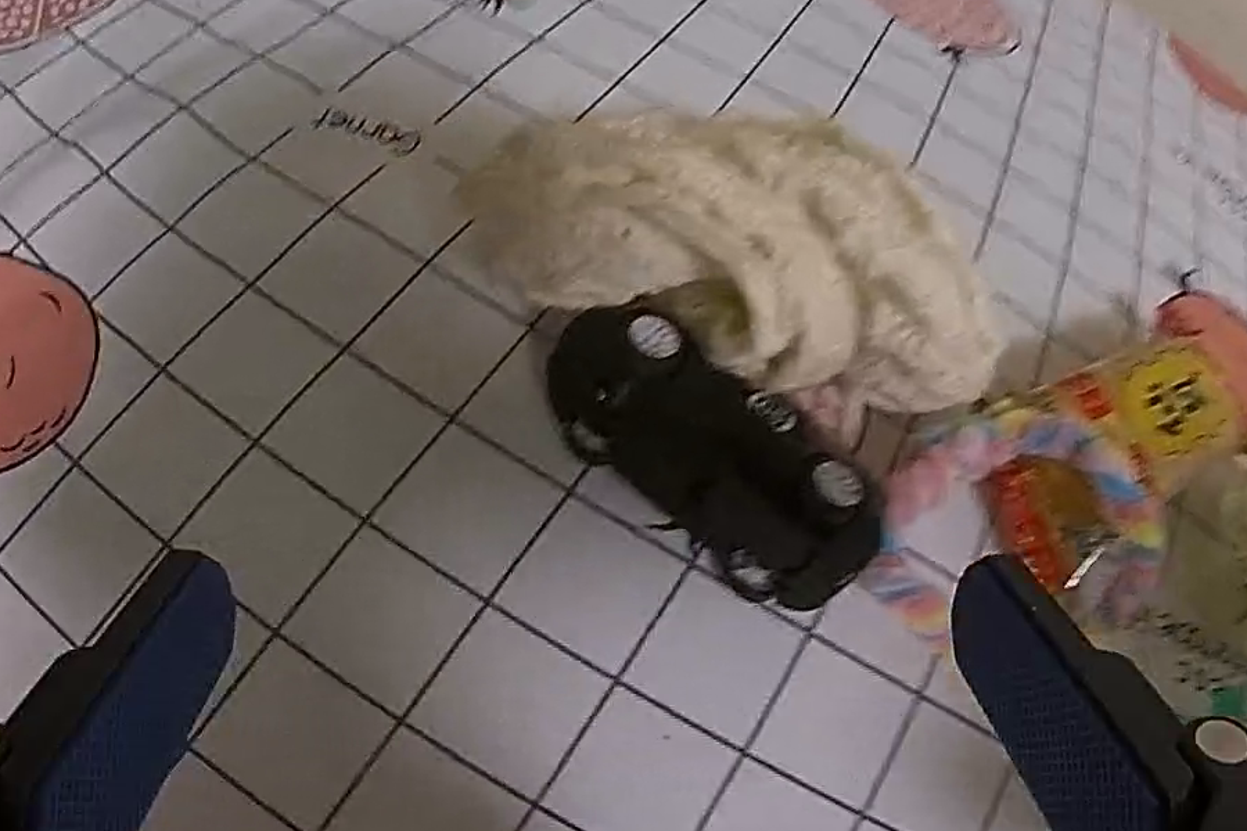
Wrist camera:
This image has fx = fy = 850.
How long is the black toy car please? 7.5 centimeters
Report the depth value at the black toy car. 14.9 centimeters
